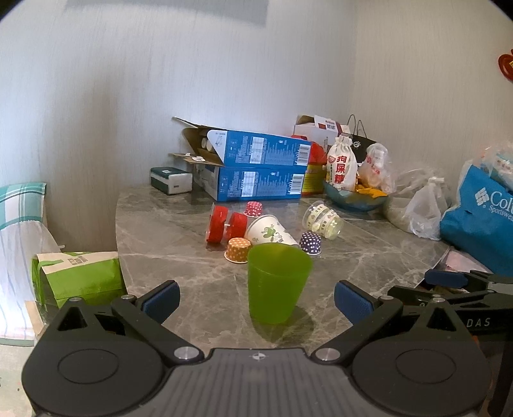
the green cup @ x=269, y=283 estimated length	97 mm.
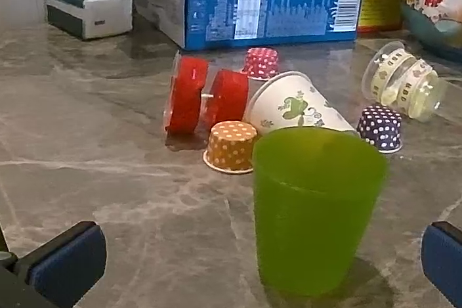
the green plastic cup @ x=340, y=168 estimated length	97 mm.
